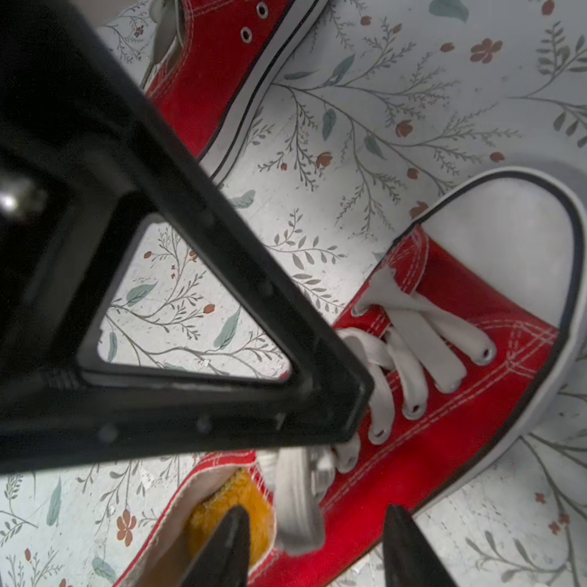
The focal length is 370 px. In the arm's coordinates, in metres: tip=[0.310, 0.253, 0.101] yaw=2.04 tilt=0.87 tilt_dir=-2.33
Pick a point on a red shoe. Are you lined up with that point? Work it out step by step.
Red shoe: at (225, 44)
Where the gripper would land if lowered vertically: (321, 527)
Offset right in the image ≈ -0.083 m
Offset up in the image ≈ 0.253 m
Image right, in the arm's axes = (cos(yaw), sin(yaw)) = (cos(2.04), sin(2.04)) = (-0.452, 0.892)
Image up, in the arm's axes = (-sin(yaw), cos(yaw)) = (-0.892, -0.452)
Move = offset right · image right + offset up · image up = -0.083 · (-0.452, 0.892) + 0.253 · (-0.892, -0.452) = (-0.188, -0.188) m
Goal = tip + move = (0.310, 0.253) + (-0.188, -0.188) = (0.122, 0.065) m
Distance to move = √((-0.188)² + (-0.188)²) = 0.266 m
Lined up (within 0.02 m)? 0.266 ≥ 0.02, so no
